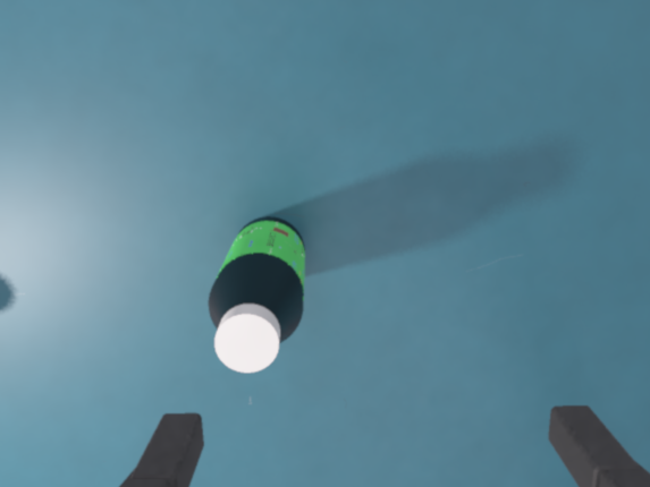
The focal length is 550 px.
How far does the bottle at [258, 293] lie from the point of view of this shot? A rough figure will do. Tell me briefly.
11 inches or so.
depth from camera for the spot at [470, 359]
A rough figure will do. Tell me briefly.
I'd say 17 inches.
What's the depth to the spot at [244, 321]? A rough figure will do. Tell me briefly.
10 inches or so.
